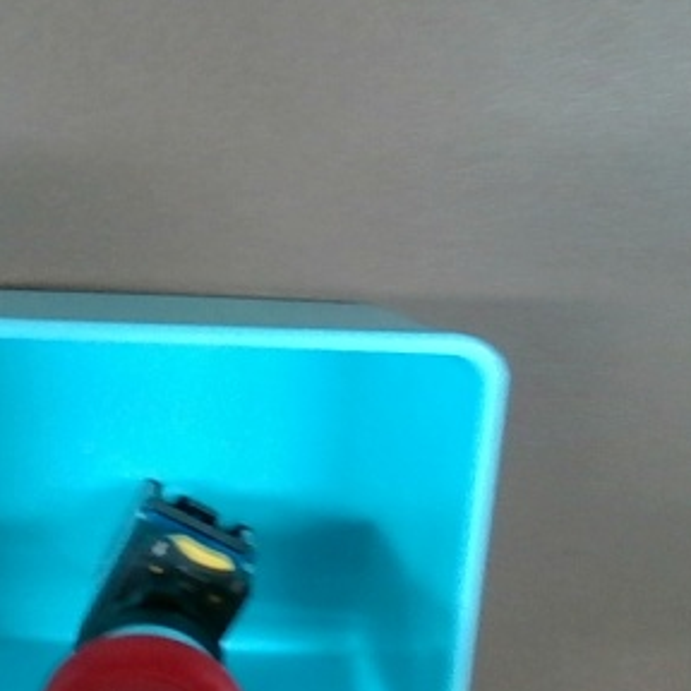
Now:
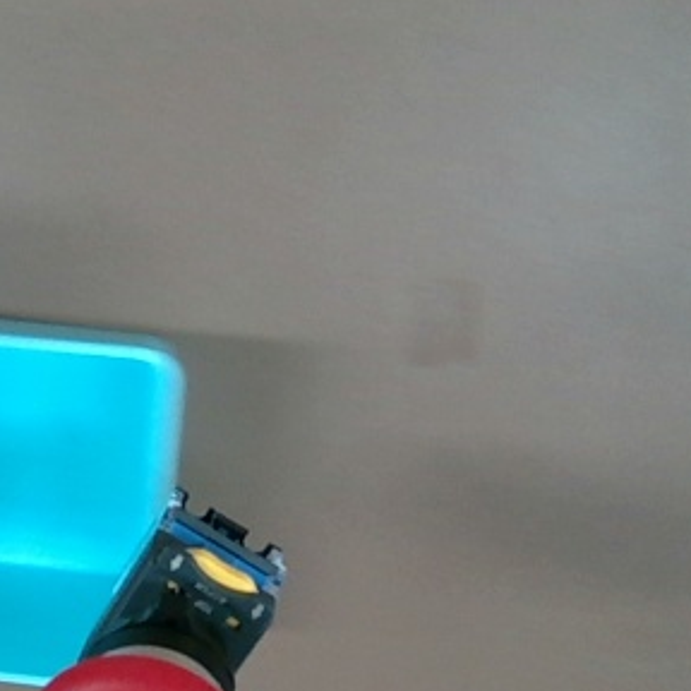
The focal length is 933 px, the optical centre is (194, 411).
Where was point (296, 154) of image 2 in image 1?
[581, 10]
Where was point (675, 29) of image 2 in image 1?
out of view
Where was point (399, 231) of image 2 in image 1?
out of view
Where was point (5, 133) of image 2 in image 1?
[127, 6]
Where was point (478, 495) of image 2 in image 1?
out of view
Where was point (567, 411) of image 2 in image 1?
out of view
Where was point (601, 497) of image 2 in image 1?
out of view
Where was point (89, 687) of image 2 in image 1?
moved
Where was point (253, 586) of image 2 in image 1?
moved
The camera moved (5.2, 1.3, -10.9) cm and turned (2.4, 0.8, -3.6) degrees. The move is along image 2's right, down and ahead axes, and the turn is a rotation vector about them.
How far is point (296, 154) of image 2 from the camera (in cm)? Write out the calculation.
In image 1: (581, 10)
Lens distortion: small
Without the rotation = (581, 10) rotated by (-2.4, -0.8, 3.6) degrees = (582, 82)
Disparity in x = 582 - 296 = 286 px
Pixels from centre = 582 - 194 = 388 px
Depth = (focal length × move right - pixels from centre × move ahead) / disparity = (933 × 5.2 - 388 × (-10.9)) / 286 = (4851.6 - (-4229.2)) / 286 = 9080.8 / 286 = 31.8 cm
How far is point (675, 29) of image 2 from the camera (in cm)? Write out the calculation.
In image 1: out of view, so can't triangulate
Depth ≈ 29.8 cm
